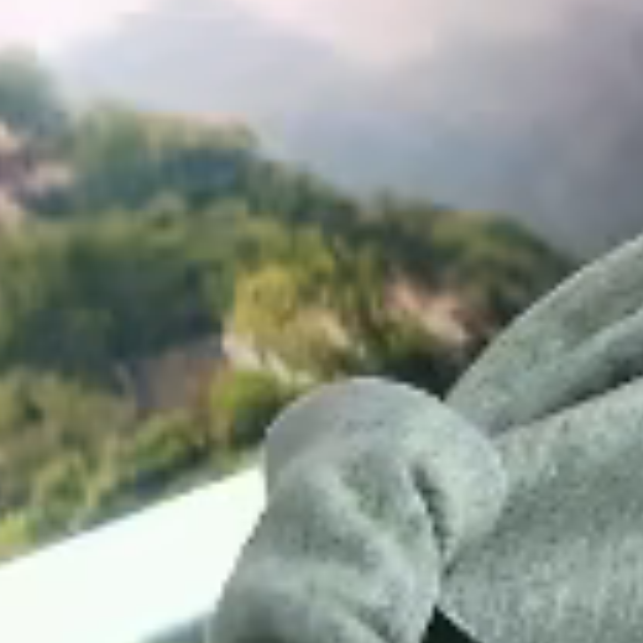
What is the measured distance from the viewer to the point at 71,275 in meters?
0.71

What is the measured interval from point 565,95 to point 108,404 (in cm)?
36.9

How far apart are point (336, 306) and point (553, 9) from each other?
292 mm

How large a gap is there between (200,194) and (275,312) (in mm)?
73

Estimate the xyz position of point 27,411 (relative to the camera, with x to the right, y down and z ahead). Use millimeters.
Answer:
(-130, 40, 662)

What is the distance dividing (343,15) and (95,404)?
0.30m

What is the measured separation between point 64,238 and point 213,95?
0.416 ft

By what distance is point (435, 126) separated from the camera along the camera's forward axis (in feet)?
2.75

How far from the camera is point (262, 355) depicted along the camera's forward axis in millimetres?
721

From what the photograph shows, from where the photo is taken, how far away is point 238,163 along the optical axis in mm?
778

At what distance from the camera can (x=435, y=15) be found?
2.915 ft

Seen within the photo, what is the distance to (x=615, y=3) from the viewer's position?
955 mm

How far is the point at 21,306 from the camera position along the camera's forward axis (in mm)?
688

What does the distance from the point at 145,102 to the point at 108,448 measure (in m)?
0.20

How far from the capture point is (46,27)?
776 millimetres

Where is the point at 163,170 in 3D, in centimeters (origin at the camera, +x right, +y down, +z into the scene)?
(-7.9, -7.6, 75.7)

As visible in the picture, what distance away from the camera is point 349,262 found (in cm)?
77.0

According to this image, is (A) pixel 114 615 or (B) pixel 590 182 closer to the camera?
(A) pixel 114 615

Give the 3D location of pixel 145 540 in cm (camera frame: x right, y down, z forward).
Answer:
(-7.7, 9.6, 64.8)
